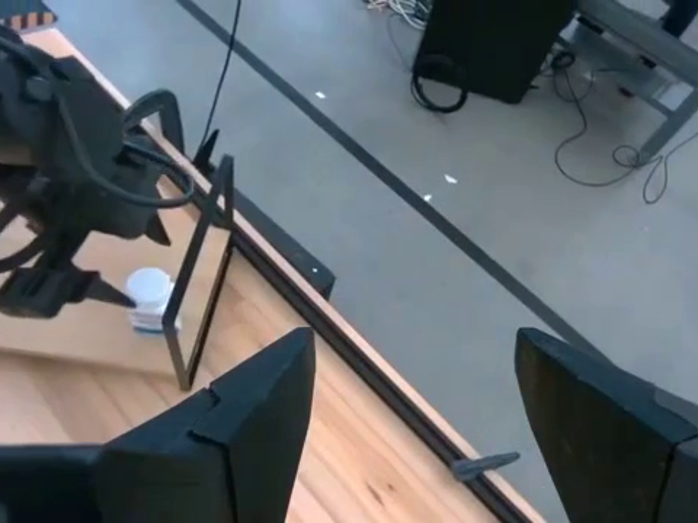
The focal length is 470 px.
> Camera distance of the spot at pixel (687, 176), in metres?
about 2.43 m
> Pick the nearer of the spot at pixel (310, 31) and the spot at pixel (122, 69).
the spot at pixel (122, 69)
> Is it more than 1 m from the camera to the spot at pixel (458, 276)? Yes or no?
yes
> Between the spot at pixel (42, 115) and the spot at pixel (688, 193), which is at greater depth?
the spot at pixel (688, 193)
> Let me know the depth of the spot at pixel (211, 71). Use metres.
about 2.16 m
